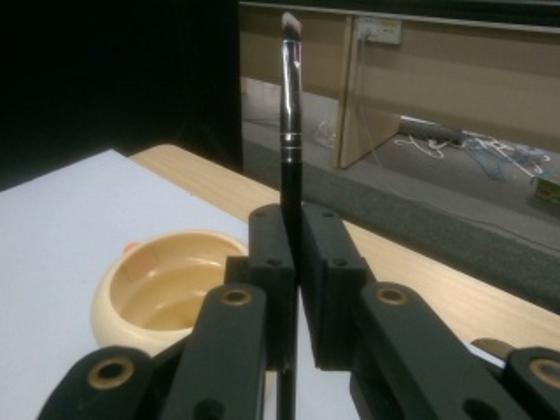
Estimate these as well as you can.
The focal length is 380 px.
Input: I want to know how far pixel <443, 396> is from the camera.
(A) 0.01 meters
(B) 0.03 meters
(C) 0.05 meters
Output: C
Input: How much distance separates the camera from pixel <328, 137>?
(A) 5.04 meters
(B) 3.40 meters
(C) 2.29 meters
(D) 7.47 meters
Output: C
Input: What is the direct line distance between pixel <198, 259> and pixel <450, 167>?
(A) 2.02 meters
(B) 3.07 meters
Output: A
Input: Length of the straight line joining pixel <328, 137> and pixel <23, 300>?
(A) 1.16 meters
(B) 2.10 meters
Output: B
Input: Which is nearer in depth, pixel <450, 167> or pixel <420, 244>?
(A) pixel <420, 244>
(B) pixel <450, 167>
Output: A
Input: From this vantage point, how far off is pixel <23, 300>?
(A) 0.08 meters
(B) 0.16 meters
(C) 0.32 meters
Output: C
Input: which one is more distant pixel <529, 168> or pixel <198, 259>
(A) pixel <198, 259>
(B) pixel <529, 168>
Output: B
